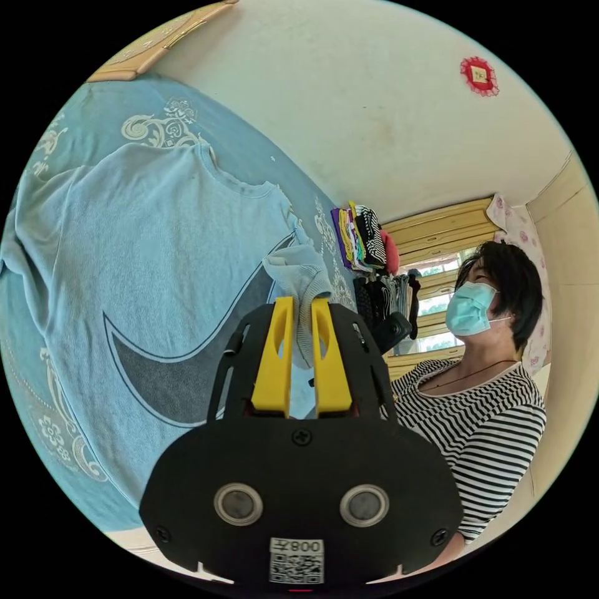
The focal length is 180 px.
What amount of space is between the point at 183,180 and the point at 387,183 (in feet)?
4.074

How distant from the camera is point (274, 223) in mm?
453

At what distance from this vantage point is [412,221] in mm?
1413

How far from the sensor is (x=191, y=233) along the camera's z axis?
0.242 metres

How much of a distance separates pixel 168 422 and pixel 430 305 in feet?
6.334

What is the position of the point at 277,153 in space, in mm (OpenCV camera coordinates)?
(-96, -610, 551)

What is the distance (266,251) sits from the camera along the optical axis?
0.399m

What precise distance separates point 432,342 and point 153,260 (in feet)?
6.830

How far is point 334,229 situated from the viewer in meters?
0.965

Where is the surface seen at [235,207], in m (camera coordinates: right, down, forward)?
(-0.146, -0.213, 0.336)

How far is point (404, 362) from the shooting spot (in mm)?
1568

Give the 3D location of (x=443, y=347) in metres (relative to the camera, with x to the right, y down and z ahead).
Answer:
(1.464, 0.440, 1.414)

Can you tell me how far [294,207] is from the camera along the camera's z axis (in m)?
0.583

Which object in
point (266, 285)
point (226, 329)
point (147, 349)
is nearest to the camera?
point (147, 349)

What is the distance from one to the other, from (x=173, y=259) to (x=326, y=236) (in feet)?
2.376

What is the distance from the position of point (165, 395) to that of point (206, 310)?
13.9 cm

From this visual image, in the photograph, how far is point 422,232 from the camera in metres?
1.371

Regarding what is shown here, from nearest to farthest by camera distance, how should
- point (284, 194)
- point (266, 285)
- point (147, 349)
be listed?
point (147, 349), point (266, 285), point (284, 194)

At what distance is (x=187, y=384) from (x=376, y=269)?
4.213 feet

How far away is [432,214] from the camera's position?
130.5cm

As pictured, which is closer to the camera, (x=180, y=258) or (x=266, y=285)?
(x=180, y=258)

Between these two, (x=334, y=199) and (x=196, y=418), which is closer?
(x=196, y=418)

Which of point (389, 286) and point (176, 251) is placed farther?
point (389, 286)
